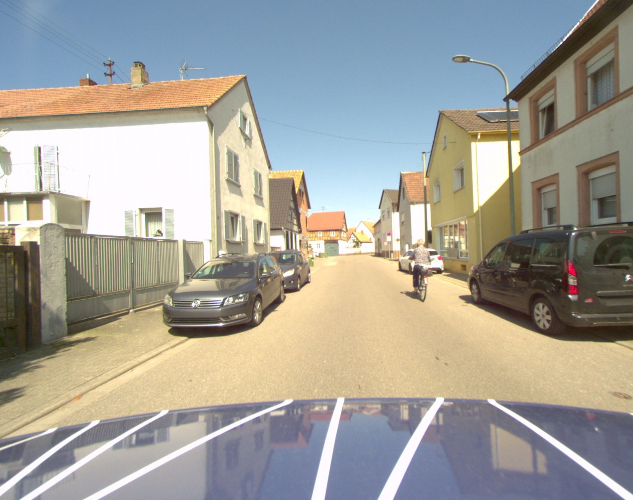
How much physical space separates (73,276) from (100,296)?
784 mm

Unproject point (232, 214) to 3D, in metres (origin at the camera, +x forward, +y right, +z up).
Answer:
(12.94, -3.49, 1.53)

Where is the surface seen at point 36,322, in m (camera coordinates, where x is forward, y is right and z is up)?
(5.17, -4.46, -1.16)

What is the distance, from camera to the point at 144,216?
11.8 meters

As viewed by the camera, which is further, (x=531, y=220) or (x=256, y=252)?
(x=256, y=252)

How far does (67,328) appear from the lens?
6.11 m

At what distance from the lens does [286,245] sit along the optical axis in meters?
23.0

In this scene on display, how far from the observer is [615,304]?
390 centimetres

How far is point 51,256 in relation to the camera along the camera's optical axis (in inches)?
214

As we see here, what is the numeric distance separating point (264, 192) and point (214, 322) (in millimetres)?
12963

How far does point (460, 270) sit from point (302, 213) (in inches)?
826

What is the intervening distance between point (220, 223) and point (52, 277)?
667 centimetres

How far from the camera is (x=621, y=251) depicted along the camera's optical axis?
12.8ft

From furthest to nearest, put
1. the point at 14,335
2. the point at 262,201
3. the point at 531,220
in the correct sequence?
the point at 262,201 → the point at 531,220 → the point at 14,335

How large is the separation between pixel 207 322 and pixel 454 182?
14.7 meters

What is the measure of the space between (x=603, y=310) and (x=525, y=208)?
658 cm

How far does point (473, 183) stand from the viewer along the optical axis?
13.0 meters

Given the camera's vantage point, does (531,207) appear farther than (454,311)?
Yes

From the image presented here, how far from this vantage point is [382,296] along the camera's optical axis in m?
9.75

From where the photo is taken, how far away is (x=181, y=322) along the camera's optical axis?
17.9 feet

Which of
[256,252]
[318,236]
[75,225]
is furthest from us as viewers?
[318,236]

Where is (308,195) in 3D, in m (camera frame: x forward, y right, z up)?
(36.60, -0.74, 6.69)

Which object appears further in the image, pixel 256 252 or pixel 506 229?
pixel 256 252
